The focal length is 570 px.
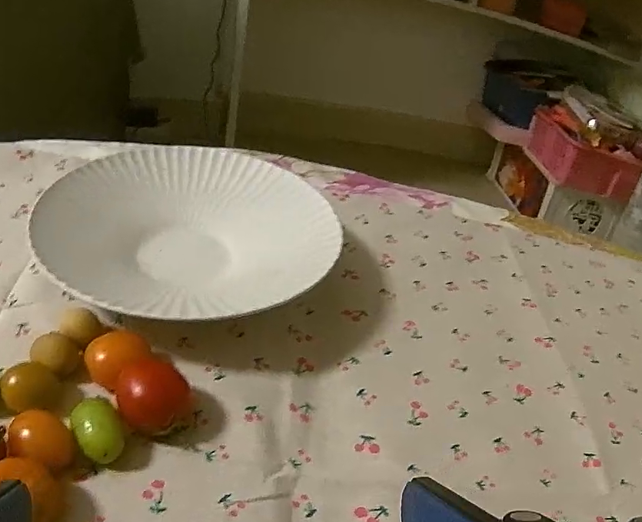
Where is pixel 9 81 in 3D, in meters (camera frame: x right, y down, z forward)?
(-0.325, -0.210, 0.537)

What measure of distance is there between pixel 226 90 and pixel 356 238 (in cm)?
74.4

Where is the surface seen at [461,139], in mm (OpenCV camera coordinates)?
(384, -332, 1495)

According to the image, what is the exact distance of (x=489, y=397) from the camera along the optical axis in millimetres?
350

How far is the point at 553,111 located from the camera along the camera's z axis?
46.12 inches

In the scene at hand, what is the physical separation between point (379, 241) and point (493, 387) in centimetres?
16.4

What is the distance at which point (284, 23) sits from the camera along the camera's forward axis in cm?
127.5

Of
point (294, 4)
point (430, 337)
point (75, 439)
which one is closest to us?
point (75, 439)

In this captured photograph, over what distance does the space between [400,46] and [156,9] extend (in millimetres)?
580

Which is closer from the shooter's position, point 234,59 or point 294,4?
point 234,59

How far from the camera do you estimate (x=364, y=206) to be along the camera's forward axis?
512 millimetres

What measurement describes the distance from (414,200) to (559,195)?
785mm

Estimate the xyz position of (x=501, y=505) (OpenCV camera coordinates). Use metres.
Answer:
(0.103, 0.127, 0.281)

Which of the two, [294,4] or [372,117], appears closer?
[294,4]

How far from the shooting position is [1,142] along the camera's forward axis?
488mm

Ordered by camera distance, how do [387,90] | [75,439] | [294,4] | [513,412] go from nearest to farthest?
[75,439] → [513,412] → [294,4] → [387,90]

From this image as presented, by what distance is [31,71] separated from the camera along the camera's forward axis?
59.3 centimetres

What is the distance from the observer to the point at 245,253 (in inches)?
15.79

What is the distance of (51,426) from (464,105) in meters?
1.400

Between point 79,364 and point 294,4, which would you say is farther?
point 294,4

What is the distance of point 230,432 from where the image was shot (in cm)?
28.8

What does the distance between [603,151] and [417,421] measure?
1001 mm

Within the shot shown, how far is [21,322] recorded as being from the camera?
1.054ft
